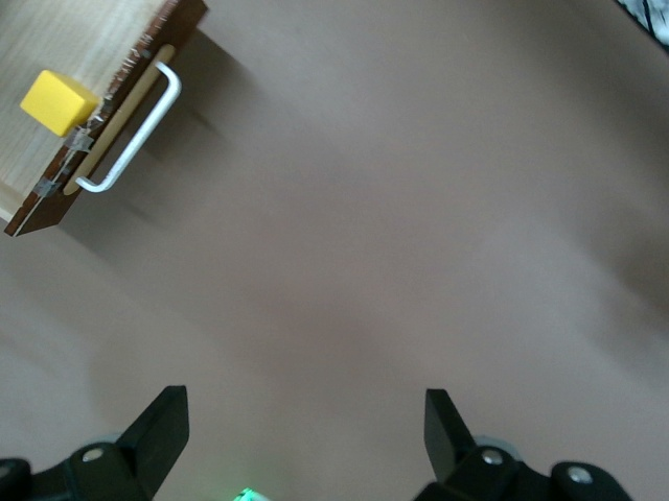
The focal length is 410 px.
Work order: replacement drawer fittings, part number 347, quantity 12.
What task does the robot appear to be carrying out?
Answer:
Possibly opening or closing a drawer
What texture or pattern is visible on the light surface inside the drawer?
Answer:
The surface has a pale, streaked pattern resembling wood grain.
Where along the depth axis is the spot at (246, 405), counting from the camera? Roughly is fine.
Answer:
About 0.66 meters.
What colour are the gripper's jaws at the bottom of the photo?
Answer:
The gripper's jaws are black.
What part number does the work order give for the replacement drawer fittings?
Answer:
The work order gives the part number as 347.
